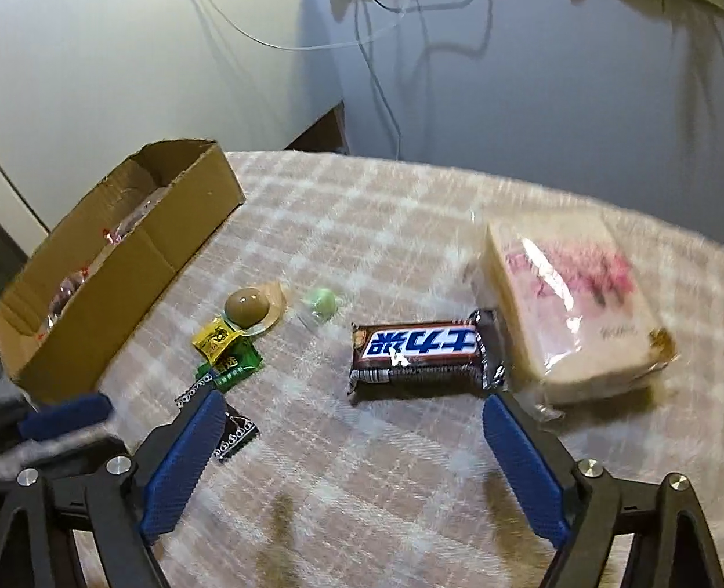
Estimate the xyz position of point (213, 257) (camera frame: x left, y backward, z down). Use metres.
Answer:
(0.120, -0.270, -0.030)

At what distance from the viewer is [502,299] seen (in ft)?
0.55

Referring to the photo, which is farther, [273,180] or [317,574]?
[273,180]

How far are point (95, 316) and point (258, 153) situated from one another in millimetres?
245

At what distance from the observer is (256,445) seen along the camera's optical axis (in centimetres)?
16.9

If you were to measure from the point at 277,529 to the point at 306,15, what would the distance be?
771 mm

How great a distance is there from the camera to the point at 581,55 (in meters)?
0.40

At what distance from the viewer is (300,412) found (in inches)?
7.03

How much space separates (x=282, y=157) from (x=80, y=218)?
23.9 cm

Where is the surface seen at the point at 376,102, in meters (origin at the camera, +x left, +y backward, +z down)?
(-0.033, -0.696, -0.414)

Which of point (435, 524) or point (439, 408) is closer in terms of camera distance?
point (435, 524)

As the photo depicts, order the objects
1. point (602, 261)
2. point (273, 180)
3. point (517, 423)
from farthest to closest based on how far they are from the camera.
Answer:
point (273, 180), point (602, 261), point (517, 423)

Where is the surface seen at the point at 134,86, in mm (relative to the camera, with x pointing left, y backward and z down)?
(298, -343, -278)

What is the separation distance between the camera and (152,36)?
0.33 m

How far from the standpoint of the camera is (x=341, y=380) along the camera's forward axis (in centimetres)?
18.5

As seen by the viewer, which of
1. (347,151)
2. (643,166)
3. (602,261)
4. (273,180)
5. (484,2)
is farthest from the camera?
(347,151)

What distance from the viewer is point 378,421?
168 mm

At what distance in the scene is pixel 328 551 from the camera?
0.13 metres

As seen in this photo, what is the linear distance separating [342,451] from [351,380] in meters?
0.04

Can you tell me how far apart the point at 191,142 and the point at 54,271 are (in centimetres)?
20.7

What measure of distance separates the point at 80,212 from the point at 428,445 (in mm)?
402

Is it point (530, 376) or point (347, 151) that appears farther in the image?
point (347, 151)

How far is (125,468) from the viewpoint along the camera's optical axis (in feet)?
0.21
